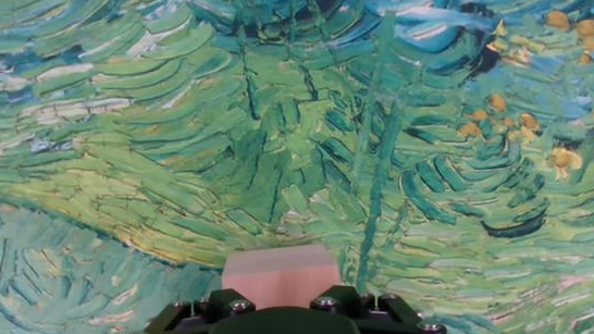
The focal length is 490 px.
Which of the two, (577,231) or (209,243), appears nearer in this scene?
(209,243)

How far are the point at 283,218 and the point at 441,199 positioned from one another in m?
0.10

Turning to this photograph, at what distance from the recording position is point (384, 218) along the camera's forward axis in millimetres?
315

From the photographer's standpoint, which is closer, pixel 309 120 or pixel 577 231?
pixel 309 120

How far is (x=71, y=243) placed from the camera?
0.29 metres

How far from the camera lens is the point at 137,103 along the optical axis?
29.7cm

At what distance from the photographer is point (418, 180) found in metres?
0.32

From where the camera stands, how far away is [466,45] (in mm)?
315

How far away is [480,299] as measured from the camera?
0.32 meters

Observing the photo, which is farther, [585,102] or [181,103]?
[585,102]

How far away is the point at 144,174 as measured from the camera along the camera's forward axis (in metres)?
0.30

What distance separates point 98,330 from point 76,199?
8.1cm

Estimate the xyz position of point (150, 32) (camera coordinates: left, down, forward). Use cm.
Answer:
(8.8, -8.1, 29.6)

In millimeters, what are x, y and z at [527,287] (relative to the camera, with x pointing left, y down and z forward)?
(-150, 79, 326)

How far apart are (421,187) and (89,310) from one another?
0.22 meters

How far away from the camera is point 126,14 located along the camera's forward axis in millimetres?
295

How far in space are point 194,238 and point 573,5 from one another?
0.932 ft

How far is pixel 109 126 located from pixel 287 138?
108 mm

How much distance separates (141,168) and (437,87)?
7.55 inches

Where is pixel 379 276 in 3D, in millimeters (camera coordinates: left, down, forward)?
(-53, 70, 316)

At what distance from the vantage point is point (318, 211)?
0.31 m
